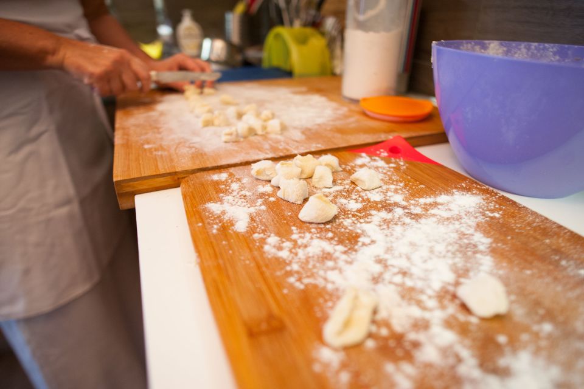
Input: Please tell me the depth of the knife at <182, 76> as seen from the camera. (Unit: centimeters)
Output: From the viewpoint of this photo, the knife at <182, 76> is 64.8 cm away.
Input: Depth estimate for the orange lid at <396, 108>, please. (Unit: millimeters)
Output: Seen from the camera, the orange lid at <396, 108> lies at a depth of 576 mm.
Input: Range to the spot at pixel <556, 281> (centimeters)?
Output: Measured from the camera, the spot at pixel <556, 281> is 29.3 cm away.
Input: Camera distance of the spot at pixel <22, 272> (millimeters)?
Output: The spot at pixel <22, 272> sits 521 mm from the camera.
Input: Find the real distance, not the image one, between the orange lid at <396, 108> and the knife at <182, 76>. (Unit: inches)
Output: The direct distance between the orange lid at <396, 108> and the knife at <182, 76> works out to 13.3 in.
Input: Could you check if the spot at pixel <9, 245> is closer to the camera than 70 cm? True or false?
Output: true
